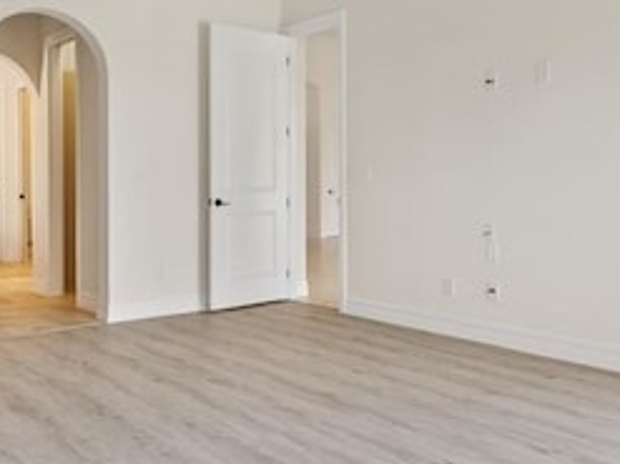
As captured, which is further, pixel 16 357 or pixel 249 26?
pixel 249 26

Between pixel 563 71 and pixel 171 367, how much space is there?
9.84 ft

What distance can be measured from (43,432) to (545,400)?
239 cm

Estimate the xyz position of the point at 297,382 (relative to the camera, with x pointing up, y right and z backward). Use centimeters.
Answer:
(-83, -5, -431)

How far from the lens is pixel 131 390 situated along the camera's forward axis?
4272 millimetres

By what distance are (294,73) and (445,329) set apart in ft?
9.56

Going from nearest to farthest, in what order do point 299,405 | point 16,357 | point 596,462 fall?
point 596,462, point 299,405, point 16,357

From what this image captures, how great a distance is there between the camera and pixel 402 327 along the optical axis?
5747mm

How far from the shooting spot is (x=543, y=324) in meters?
4.72

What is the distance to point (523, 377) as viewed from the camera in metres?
4.25

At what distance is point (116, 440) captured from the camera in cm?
349

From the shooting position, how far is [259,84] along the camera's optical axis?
6.71m

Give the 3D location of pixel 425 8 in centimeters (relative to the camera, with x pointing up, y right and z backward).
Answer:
(168, 88, -545)

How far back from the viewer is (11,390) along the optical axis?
171 inches

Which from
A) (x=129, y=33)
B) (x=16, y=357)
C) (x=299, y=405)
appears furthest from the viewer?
(x=129, y=33)

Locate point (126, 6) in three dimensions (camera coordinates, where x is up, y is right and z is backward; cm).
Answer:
(183, -144, -610)

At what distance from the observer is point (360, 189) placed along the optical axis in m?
6.15

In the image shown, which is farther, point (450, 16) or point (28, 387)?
point (450, 16)

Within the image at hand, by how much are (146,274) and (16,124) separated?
502 centimetres

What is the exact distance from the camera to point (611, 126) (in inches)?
166

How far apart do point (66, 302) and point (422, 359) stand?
392 centimetres

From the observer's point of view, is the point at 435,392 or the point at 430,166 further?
the point at 430,166

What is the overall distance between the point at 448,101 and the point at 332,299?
8.03ft
